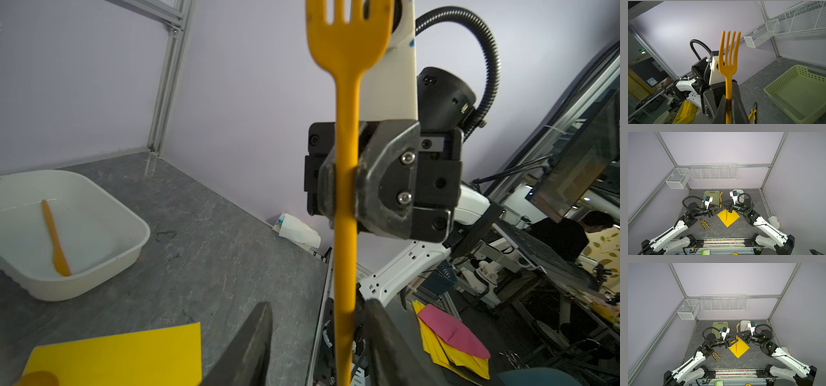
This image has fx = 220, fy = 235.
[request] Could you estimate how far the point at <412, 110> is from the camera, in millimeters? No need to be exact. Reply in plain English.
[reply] 129mm from the camera.
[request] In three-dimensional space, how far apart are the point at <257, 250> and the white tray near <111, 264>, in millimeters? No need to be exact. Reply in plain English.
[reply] 320mm or so.
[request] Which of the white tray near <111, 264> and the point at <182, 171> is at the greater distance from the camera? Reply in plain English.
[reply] That's the point at <182, 171>.
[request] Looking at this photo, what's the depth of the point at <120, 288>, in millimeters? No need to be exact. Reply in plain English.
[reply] Close to 386mm.
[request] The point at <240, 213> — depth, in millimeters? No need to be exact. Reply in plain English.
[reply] Depth: 711mm.
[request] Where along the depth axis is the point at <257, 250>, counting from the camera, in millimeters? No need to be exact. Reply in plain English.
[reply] Estimated at 621mm.
